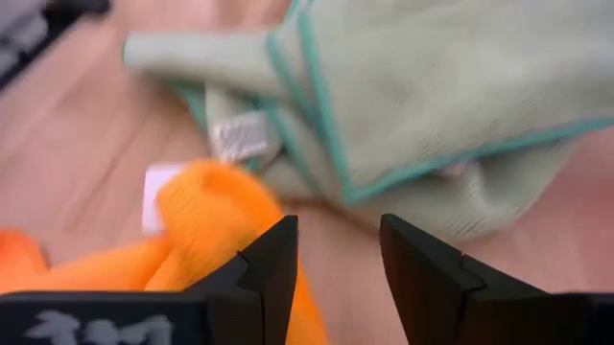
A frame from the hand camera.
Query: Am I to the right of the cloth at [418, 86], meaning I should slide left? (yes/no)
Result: no
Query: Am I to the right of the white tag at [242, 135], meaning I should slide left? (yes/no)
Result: yes
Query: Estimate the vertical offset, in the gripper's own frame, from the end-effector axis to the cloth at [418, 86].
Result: Up by 4.4 cm.
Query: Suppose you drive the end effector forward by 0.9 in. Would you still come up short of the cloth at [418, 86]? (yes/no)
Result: yes
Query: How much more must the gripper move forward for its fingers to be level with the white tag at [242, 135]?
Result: 6.2 cm.
